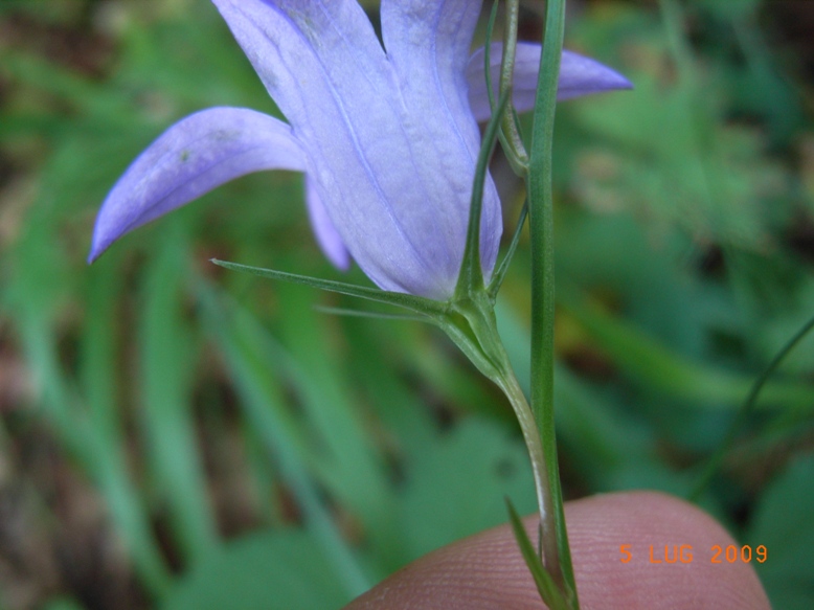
Side to side, the width of the purple petal located at column 195, row 166 is about four millimetres.
The estimate for the length of the narrow green sepal located at column 345, row 288 is thirteen millimetres.
In camera coordinates, the narrow green sepal located at column 345, row 288 has a depth of forty-eight millimetres.
